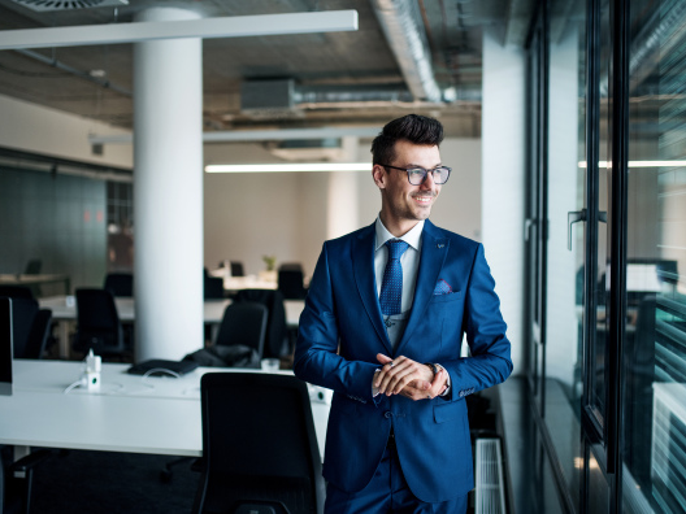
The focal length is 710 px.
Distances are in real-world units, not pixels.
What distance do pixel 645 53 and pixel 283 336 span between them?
4506 millimetres

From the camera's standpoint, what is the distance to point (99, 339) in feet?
22.1

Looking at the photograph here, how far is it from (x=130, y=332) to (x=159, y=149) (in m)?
2.72

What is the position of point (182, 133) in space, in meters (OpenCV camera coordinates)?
(-1.31, -1.01, 5.79)

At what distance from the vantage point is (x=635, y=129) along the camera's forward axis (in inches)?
86.0

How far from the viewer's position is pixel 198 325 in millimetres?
5957

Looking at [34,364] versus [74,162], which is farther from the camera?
[74,162]

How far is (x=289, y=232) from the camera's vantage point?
14464 millimetres

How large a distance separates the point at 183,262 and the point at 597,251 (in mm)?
3933

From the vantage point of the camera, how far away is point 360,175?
12818mm

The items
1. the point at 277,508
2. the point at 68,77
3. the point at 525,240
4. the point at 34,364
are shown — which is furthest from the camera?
the point at 68,77

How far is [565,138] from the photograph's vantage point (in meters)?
4.60

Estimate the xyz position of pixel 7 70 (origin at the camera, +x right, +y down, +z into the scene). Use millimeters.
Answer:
(-3833, -2127, 8069)

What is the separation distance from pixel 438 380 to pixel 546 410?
2.87 meters

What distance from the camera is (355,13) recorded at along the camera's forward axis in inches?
138

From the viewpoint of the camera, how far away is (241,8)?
244 inches

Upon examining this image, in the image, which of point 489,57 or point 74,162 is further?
point 74,162

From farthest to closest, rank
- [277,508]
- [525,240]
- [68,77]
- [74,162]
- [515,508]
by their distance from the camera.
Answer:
[74,162] > [68,77] > [525,240] > [515,508] > [277,508]

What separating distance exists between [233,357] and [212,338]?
341 cm

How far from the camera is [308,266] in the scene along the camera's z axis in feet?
47.1

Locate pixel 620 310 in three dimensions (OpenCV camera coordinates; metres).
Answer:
(0.76, 0.15, 1.95)

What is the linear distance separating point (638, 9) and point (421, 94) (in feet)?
20.2

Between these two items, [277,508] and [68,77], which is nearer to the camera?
[277,508]
